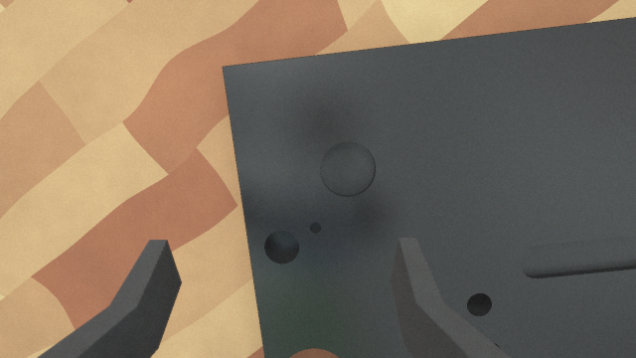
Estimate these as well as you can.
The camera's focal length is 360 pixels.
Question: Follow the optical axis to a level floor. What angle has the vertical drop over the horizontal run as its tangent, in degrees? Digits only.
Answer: 81

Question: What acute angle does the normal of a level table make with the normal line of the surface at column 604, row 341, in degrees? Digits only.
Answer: 0

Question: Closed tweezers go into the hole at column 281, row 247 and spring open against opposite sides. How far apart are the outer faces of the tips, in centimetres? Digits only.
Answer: 2

